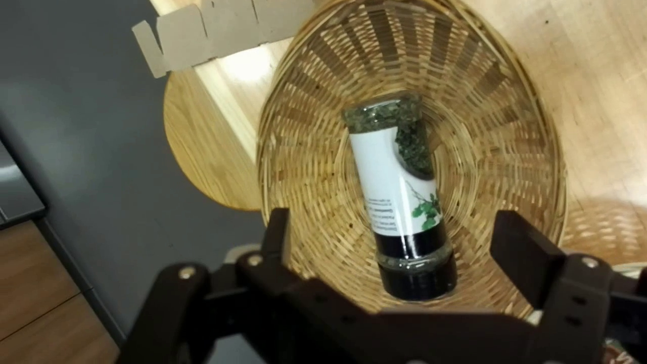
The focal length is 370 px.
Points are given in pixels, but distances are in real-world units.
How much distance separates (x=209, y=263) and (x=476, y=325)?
169.4cm

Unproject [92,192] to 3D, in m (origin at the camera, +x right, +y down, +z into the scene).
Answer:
(-1.133, 0.049, 1.813)

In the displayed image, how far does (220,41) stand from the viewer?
288 mm

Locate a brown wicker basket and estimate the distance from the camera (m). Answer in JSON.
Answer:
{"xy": [318, 167], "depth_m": 0.272}

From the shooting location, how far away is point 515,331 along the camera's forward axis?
0.088m

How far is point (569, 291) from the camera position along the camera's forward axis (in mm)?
93

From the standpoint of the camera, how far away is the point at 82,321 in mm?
1861

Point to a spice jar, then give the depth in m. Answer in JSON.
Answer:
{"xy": [399, 187], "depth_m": 0.215}

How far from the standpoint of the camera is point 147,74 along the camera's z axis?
1505mm

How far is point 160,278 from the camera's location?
4.02 inches

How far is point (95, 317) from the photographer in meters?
1.916

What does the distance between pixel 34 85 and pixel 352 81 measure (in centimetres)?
211.0

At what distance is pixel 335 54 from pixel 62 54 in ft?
6.257

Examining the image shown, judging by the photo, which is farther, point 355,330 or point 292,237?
point 292,237

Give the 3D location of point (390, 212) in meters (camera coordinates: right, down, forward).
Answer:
(0.040, 0.018, 0.221)

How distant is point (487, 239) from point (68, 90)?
1.984 m

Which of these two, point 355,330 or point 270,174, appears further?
point 270,174

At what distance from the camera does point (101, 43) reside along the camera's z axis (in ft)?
5.066

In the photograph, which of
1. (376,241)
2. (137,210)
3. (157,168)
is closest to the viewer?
(376,241)
